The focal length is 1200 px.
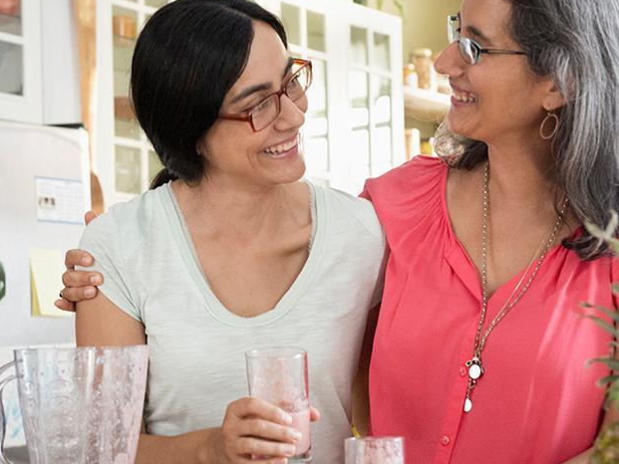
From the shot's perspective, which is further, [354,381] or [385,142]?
[385,142]

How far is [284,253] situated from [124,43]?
86.5 inches

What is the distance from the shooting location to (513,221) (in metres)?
1.87

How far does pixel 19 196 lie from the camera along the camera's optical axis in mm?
3160

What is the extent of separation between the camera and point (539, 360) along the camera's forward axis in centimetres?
170

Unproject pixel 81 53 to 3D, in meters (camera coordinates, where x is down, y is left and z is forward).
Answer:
(-0.54, 0.69, 3.57)

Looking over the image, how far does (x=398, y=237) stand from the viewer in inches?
73.8

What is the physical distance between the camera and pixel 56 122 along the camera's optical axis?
3.48 m

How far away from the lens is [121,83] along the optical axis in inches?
151

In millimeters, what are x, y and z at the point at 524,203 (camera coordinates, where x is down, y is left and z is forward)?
(-44, -335, 1873)

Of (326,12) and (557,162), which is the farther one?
(326,12)

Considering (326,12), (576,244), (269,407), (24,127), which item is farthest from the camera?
(326,12)

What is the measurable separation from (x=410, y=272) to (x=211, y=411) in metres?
0.38

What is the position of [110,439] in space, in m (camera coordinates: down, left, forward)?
(0.19, 0.18, 1.09)

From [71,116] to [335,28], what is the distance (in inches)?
62.7

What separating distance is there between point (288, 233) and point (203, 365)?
27 cm

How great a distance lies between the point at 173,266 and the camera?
68.5 inches

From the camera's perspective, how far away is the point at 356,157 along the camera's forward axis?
5.01 metres

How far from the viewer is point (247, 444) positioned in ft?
3.94

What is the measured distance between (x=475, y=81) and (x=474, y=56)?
0.04 meters

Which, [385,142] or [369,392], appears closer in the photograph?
[369,392]

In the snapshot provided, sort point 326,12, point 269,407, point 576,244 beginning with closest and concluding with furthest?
1. point 269,407
2. point 576,244
3. point 326,12

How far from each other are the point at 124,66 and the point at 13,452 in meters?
1.36
